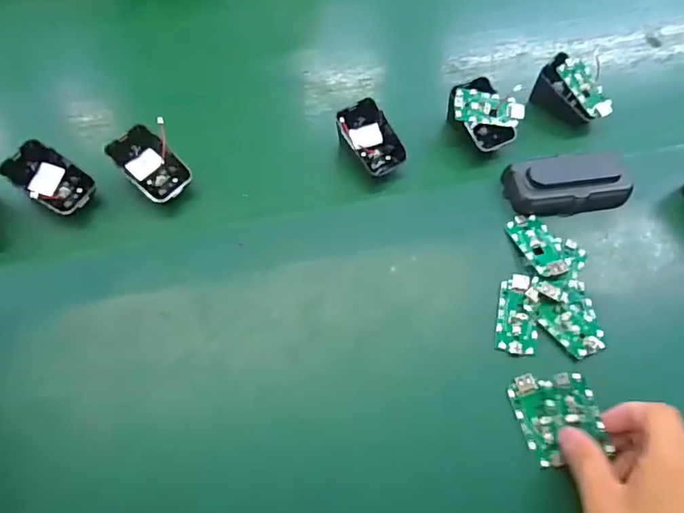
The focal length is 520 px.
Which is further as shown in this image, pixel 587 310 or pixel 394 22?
pixel 394 22

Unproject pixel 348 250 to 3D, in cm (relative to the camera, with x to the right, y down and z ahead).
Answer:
(0.5, -0.5, 43.1)

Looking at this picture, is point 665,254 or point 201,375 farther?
point 665,254

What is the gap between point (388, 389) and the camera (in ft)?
1.350

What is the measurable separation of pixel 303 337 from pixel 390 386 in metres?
0.080

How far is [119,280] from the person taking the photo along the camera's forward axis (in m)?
0.419

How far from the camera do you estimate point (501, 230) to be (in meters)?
0.443

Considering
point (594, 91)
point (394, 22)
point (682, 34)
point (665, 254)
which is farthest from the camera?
point (394, 22)

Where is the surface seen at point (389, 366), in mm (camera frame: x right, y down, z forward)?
(38, 89, 414)

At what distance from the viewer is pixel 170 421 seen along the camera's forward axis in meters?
0.379

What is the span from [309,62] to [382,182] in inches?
12.30

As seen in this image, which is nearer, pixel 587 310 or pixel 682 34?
pixel 587 310

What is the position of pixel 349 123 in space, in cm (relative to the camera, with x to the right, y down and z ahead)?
(0.6, -12.0, 46.5)

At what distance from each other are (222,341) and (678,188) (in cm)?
42.1

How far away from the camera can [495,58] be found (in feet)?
1.856

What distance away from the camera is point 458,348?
16.08 inches

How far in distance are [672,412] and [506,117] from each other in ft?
0.908

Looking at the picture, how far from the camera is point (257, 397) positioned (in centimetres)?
39.9

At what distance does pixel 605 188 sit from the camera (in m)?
0.448

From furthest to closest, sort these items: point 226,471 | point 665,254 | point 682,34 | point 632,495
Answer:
point 682,34 → point 665,254 → point 226,471 → point 632,495

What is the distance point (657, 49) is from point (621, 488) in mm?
484

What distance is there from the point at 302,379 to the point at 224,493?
0.322 feet

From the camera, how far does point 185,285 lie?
41.7cm
